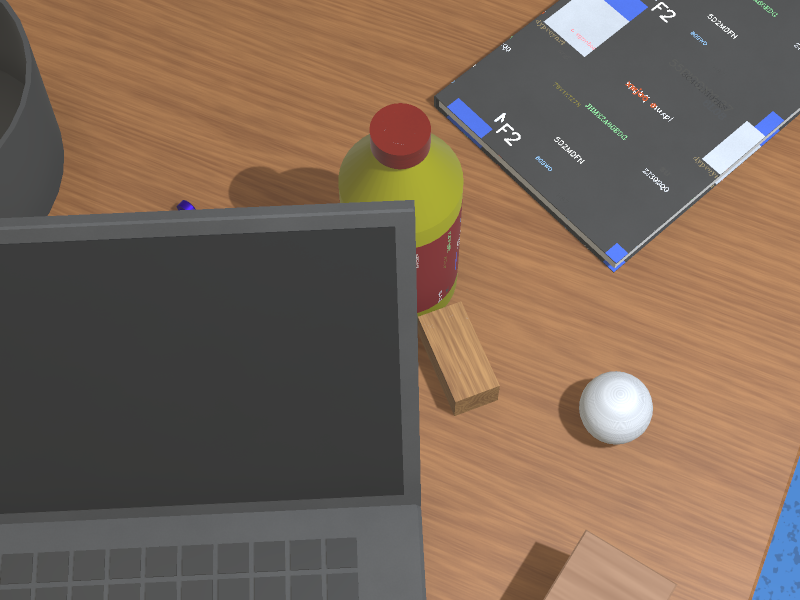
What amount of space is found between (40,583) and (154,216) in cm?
23.5

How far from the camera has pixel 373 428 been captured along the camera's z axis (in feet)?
2.402

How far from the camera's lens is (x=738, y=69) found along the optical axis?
0.895 m

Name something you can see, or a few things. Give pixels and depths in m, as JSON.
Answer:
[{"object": "block", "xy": [458, 358], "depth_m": 0.802}]

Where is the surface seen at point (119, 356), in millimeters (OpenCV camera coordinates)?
(-134, 27, 690)

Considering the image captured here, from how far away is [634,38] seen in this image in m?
0.905

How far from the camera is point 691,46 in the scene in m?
0.902

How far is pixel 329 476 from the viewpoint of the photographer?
29.77 inches

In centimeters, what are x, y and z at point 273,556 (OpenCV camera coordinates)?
(-6.7, 13.5, 76.3)

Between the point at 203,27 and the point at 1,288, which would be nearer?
the point at 1,288

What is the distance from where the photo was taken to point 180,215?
638mm

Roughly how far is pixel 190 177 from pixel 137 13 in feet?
0.423

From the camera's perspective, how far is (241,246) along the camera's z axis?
646mm

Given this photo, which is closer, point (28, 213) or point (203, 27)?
point (28, 213)

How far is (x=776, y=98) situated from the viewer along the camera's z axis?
88.5 centimetres

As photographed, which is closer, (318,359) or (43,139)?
(318,359)

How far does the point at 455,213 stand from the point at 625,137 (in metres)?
0.174

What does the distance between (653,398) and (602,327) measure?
0.168 feet
